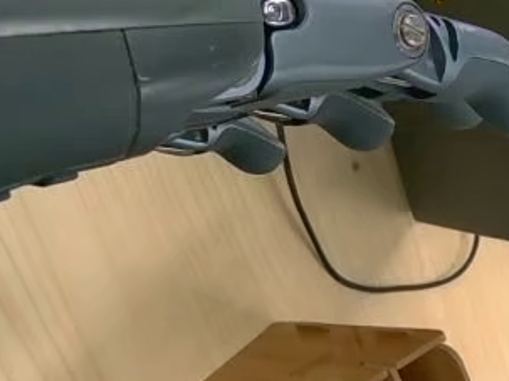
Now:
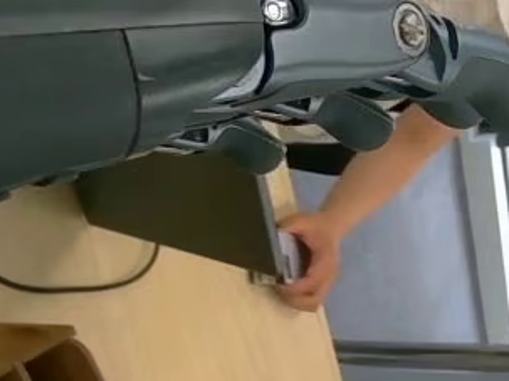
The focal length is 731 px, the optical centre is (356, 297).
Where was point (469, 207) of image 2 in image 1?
out of view
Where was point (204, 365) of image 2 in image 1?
out of view
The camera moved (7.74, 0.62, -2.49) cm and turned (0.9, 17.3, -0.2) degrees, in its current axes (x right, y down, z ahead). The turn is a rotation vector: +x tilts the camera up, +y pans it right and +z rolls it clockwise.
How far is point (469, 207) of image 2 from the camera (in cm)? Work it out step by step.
Match in image 1: out of view, so can't triangulate
Estimated depth ≈ 276.0 cm
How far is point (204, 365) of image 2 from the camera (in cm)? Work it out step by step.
Match in image 1: out of view, so can't triangulate
Estimated depth ≈ 61.9 cm
